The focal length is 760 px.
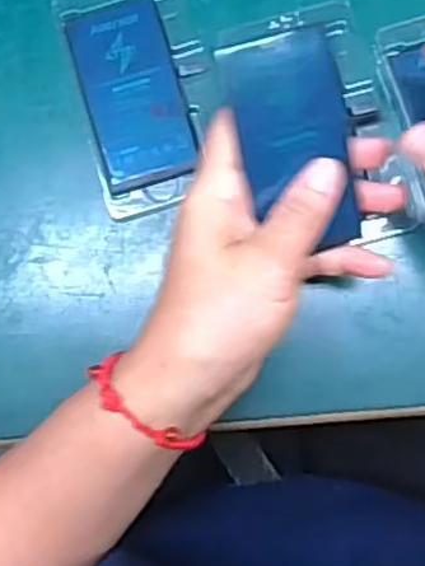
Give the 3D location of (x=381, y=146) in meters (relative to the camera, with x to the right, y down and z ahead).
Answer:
(0.074, -0.060, 0.334)

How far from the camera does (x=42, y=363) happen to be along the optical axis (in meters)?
0.404

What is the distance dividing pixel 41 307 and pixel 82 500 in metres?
0.113

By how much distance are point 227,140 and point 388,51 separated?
130 millimetres

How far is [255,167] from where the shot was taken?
12.61 inches

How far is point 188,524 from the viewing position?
39.7 centimetres

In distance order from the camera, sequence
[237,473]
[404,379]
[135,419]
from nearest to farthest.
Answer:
1. [135,419]
2. [404,379]
3. [237,473]

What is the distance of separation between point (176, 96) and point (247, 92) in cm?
9.1

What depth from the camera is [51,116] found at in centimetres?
40.6

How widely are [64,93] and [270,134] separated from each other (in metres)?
0.139

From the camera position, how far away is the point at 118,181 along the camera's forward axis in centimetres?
39.7

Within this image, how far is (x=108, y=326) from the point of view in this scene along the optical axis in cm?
40.2

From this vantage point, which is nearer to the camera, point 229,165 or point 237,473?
point 229,165

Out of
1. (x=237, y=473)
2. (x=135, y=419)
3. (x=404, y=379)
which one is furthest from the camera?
(x=237, y=473)

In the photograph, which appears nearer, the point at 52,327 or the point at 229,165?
the point at 229,165

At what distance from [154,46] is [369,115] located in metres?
0.120

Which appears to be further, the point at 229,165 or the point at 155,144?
the point at 155,144

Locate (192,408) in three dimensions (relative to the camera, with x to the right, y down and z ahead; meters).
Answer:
(-0.008, 0.050, 0.317)

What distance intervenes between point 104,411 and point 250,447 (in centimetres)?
19.2

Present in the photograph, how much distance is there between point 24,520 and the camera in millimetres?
335

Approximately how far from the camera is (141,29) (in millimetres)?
398

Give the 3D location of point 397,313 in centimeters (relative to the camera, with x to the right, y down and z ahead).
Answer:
(9.3, 1.4, 39.6)

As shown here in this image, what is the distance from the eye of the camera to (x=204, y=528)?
0.390 m
